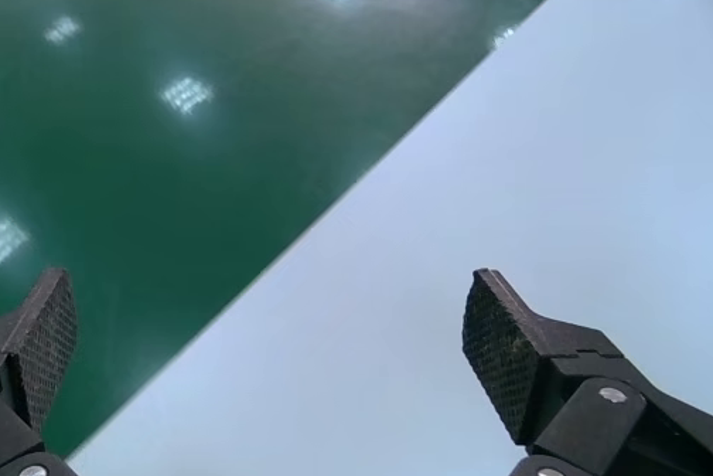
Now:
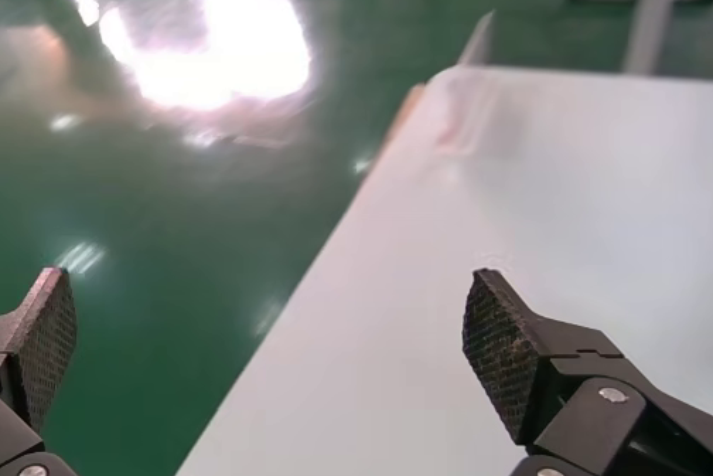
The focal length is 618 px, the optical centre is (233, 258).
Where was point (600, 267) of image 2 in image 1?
out of view
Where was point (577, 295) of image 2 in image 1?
out of view
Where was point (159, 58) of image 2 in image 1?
out of view
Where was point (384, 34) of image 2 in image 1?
out of view
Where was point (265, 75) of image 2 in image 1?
out of view
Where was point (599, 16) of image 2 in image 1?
out of view
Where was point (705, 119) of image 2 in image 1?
out of view
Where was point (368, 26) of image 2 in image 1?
out of view
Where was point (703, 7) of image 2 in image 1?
out of view
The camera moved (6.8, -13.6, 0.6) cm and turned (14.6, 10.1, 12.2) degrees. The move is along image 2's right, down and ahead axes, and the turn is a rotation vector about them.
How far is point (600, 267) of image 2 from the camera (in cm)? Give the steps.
In image 1: out of view, so can't triangulate
Depth ≈ 64.6 cm
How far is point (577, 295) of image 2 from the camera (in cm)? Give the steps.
In image 1: out of view, so can't triangulate
Depth ≈ 62.4 cm
